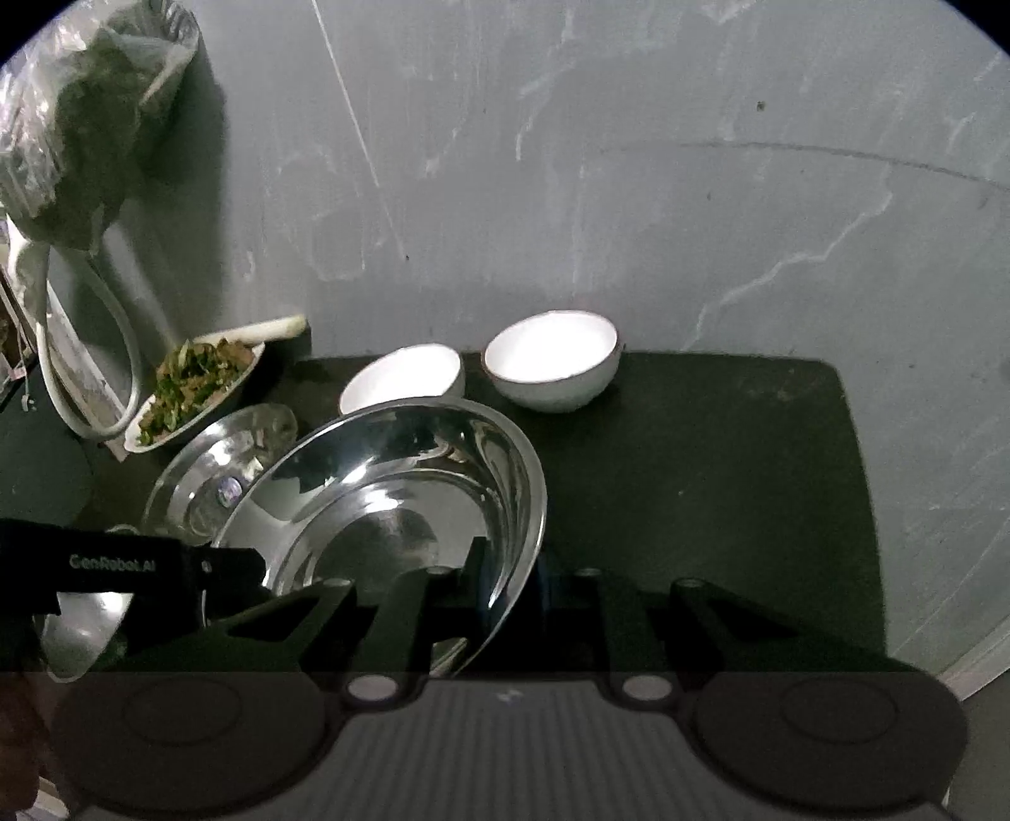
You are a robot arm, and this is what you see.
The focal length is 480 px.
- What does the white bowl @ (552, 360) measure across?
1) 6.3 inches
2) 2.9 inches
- 2
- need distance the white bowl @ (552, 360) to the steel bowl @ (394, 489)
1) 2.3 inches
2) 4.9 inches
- 2
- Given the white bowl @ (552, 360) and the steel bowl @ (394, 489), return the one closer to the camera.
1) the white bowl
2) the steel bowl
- 2
